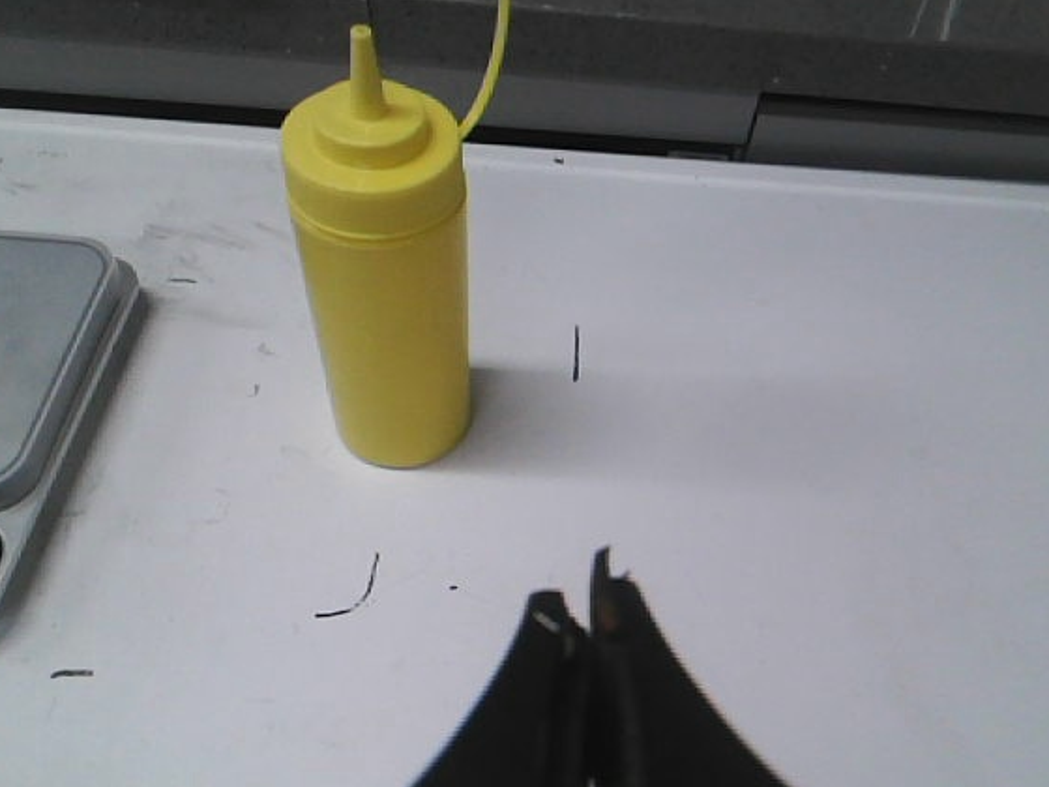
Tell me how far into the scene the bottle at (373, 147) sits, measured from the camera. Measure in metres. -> roughly 0.294 meters
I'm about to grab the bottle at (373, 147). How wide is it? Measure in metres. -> roughly 0.059 meters
